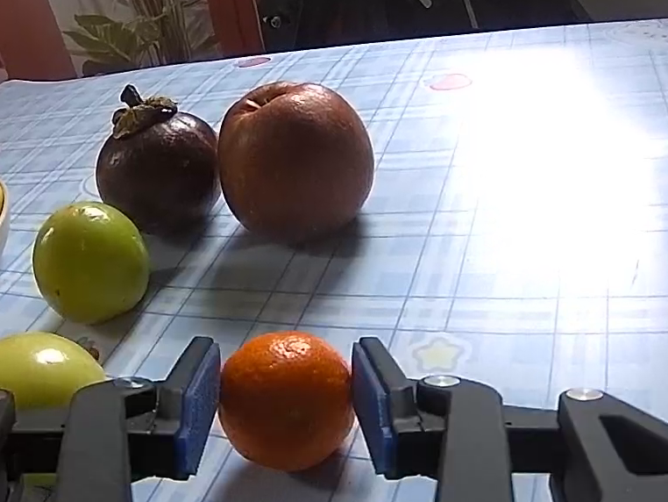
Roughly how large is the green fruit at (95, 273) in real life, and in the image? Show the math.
Real size: about 4.5 cm
Endpoints: (68, 205), (112, 316)
Size in pixels = sqrt((112 - 68)^2 + (316 - 205)^2) = 119 px
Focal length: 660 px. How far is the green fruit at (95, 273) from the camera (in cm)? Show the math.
Distance from the camera = focal length * real size / size in pixels = 660 * 4.5 / 119 = 25.0 cm
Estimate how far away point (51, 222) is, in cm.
24.0
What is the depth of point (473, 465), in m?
0.072
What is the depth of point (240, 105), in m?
0.259
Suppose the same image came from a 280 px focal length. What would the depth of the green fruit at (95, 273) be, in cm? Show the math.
Distance from the camera = focal length * real size / size in pixels = 280 * 4.5 / 119 = 10.6 cm
